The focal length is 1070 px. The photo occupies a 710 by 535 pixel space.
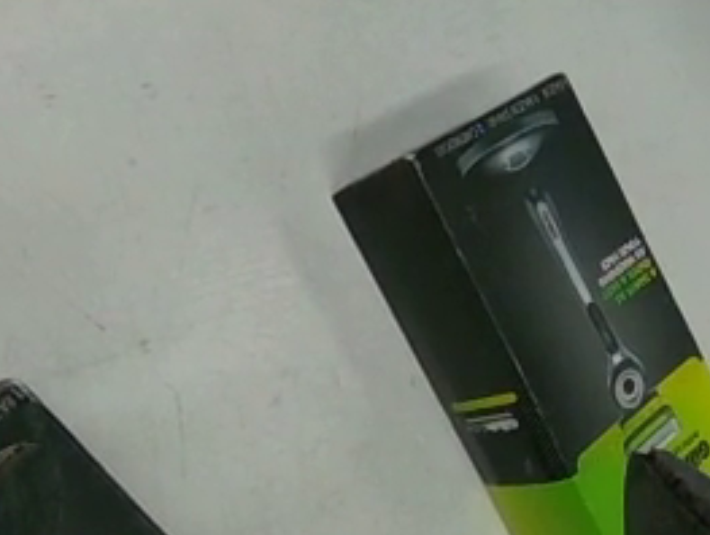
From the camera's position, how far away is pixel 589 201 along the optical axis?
434mm

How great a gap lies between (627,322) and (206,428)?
17.6 centimetres

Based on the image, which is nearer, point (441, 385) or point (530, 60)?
point (441, 385)

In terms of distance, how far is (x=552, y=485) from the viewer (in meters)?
0.408

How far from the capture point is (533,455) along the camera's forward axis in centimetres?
40.8

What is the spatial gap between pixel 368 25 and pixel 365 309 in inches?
4.89

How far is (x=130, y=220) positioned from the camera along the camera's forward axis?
38.4cm

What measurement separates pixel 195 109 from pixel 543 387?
16.9 centimetres

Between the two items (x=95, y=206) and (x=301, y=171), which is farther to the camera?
(x=301, y=171)

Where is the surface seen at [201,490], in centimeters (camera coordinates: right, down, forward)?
(-5.5, 7.9, 37.5)

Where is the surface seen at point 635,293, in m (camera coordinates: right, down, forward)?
(0.117, 0.011, 0.439)

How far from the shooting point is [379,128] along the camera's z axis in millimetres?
454

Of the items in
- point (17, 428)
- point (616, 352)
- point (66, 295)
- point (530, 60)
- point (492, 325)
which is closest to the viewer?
point (17, 428)

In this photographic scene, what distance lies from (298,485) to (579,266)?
140 millimetres

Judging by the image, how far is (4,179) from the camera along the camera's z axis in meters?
0.363

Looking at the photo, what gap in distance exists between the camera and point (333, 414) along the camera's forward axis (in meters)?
0.411

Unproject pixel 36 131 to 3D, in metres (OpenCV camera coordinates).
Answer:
(-0.110, -0.046, 0.373)

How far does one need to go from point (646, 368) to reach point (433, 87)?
6.05 inches

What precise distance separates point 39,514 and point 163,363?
0.238 m

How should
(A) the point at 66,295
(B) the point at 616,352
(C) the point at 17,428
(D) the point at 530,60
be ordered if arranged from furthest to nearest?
(D) the point at 530,60
(B) the point at 616,352
(A) the point at 66,295
(C) the point at 17,428

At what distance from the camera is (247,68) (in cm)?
42.5

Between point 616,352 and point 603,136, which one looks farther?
point 603,136

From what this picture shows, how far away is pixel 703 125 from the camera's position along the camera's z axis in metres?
0.574
